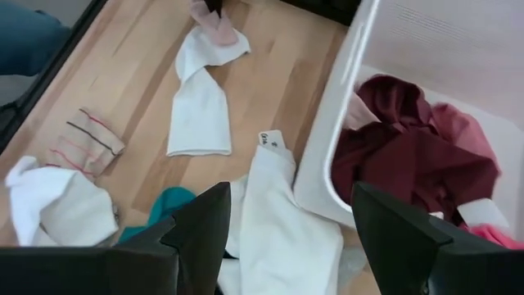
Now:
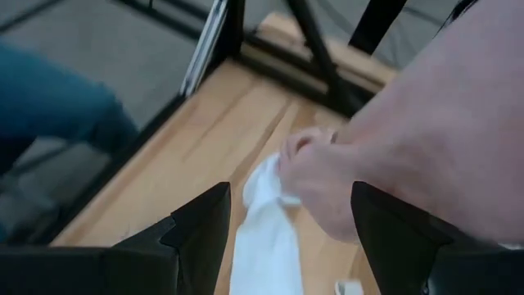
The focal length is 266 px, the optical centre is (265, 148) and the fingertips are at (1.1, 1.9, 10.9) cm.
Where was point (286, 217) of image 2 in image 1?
[214, 82]
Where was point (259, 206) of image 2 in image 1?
[189, 74]
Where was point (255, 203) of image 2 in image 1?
[185, 73]
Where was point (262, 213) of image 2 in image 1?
[192, 80]
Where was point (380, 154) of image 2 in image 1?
out of view
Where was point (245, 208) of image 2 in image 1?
[179, 78]
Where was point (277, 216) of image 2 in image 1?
[206, 82]
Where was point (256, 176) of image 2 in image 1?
[184, 49]
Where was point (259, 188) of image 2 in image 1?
[187, 59]
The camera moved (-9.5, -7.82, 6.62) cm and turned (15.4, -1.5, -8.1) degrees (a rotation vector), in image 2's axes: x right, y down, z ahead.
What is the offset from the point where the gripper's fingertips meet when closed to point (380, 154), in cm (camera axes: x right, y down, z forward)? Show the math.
Same point in image 1: out of view, so can't triangulate
Estimated depth ≈ 11.4 cm
Right of the camera = (x − centre x) × depth / focal length = (380 − 265) × 11.4 / 266 = 4.9 cm
Down from the camera = (y − centre y) × depth / focal length = (154 − 148) × 11.4 / 266 = 0.3 cm
Offset = (right, down, depth) − fingertips = (4.9, 0.3, 11.4) − (1.1, 1.9, 10.9) = (3.8, -1.6, 0.5) cm
Would the fingertips close on that exact spot? maybe
